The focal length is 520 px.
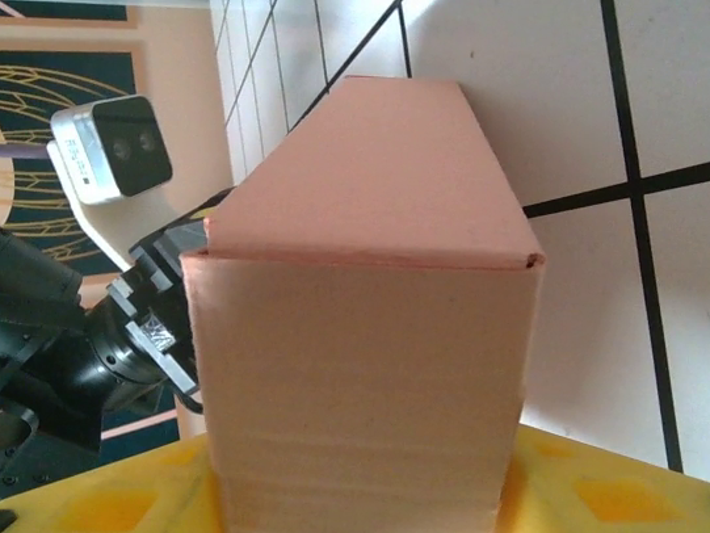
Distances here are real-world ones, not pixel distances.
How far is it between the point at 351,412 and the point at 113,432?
2.379ft

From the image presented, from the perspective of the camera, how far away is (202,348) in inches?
2.57

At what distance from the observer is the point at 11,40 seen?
66.8 centimetres

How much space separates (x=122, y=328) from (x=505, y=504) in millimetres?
217

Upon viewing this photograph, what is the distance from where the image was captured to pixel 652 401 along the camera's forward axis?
12.8 centimetres

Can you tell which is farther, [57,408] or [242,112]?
[242,112]

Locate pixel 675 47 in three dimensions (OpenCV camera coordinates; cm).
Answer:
(6.9, -4.7, 11.1)

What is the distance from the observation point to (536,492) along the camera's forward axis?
2.70 inches

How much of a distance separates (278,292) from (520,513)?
4.8 centimetres

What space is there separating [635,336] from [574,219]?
0.115 ft

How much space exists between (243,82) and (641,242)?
49.6 cm

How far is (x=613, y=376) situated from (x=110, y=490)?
122mm

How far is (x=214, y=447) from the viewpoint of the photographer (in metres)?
0.073

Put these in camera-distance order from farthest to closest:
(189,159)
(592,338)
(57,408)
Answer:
1. (189,159)
2. (57,408)
3. (592,338)

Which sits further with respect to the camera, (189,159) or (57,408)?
(189,159)

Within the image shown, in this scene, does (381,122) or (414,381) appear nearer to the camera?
(414,381)

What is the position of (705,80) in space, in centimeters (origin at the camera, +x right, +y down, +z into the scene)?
(7.2, -3.8, 10.6)

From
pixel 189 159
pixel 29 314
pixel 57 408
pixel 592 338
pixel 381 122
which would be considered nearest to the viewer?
pixel 381 122

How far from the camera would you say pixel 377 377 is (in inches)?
2.55

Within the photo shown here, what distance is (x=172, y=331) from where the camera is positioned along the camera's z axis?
215 millimetres

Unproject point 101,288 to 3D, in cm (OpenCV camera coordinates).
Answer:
(-34.1, 2.9, 69.1)

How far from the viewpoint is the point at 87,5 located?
701 mm

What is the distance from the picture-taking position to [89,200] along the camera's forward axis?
0.764ft
